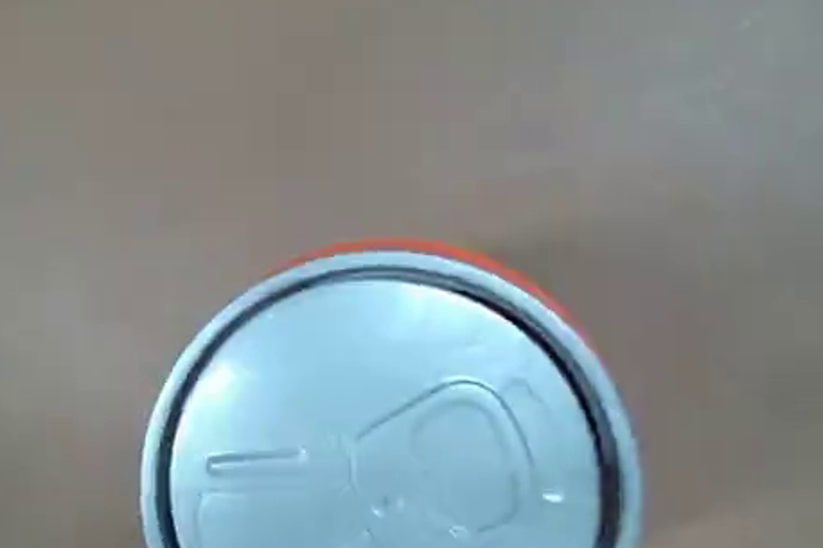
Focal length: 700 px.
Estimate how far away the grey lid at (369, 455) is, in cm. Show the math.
Physical size: about 15.7 cm
Edge pixels: (153, 416), (638, 505)
Size in pixels = sqrt((638 - 153)^2 + (505 - 416)^2) = 493 px
Depth = focal length * physical size / size in pixels = 700 * 15.7 / 493 = 22.3 cm
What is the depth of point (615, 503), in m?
0.213
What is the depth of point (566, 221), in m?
0.408
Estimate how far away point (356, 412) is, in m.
0.222
